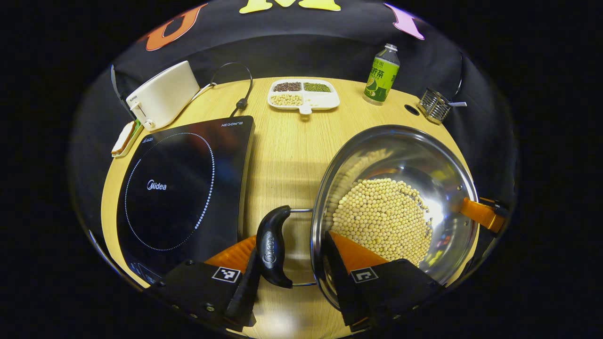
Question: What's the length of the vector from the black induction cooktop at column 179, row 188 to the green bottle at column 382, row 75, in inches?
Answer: about 18.3 in

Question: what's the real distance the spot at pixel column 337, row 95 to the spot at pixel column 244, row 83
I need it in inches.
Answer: about 12.1 in

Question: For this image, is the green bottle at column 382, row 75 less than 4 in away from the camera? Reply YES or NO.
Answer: NO

